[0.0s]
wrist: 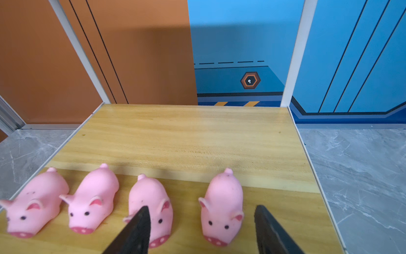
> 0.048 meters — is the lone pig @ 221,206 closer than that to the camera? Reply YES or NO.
NO
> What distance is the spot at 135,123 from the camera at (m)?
0.232 meters
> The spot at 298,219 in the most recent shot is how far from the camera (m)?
0.134 meters
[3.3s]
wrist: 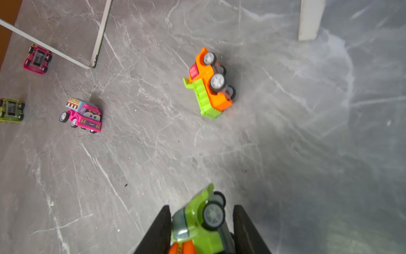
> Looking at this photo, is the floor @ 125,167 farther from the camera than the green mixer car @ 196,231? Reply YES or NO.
YES
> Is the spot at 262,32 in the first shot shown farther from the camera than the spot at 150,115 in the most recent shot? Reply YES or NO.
YES
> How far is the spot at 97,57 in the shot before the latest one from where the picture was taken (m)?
0.391 meters
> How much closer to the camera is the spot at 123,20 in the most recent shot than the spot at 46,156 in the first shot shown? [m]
0.184 meters
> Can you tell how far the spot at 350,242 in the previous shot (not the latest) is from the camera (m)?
0.257 meters
